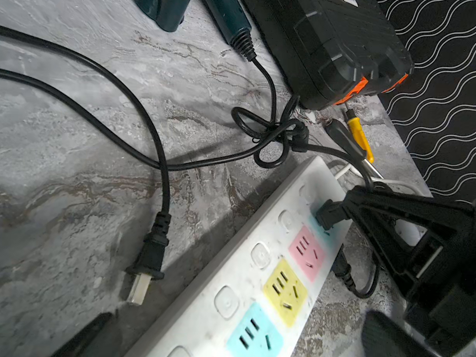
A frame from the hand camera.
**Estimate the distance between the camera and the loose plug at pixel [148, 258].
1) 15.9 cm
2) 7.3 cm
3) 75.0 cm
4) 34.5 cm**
1

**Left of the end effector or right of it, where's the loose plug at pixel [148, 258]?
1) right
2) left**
2

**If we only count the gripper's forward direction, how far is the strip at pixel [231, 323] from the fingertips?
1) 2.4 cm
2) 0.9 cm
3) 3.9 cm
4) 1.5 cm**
3

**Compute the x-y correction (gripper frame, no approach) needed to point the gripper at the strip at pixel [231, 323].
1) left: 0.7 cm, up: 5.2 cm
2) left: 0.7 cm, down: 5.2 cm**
2

